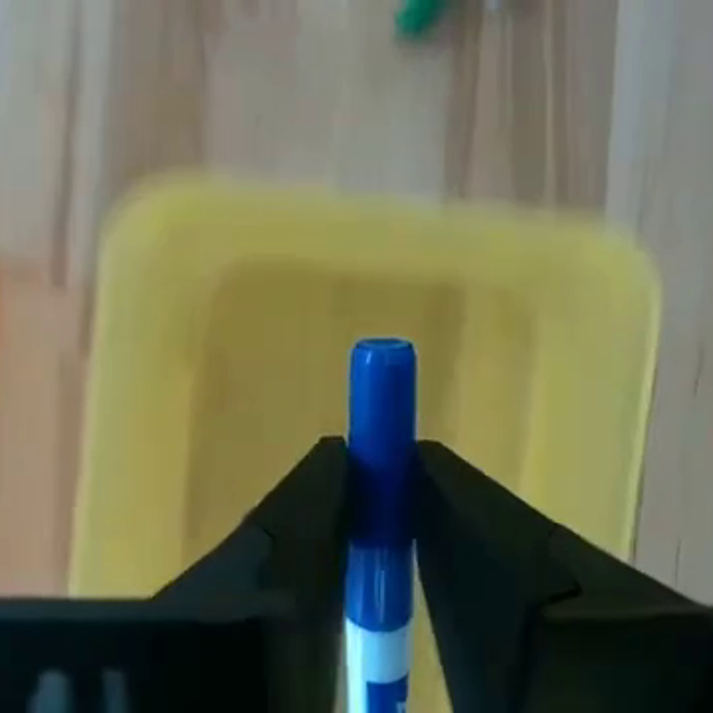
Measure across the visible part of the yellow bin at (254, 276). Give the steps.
Physical size ≈ 12.7 cm
Edges: (89, 383), (642, 433)
Size in pixels = √((642 − 89)² + (433 − 383)²) = 555 px
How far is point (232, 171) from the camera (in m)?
0.211
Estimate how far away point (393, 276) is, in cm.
20.8
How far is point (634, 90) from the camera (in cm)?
20.8
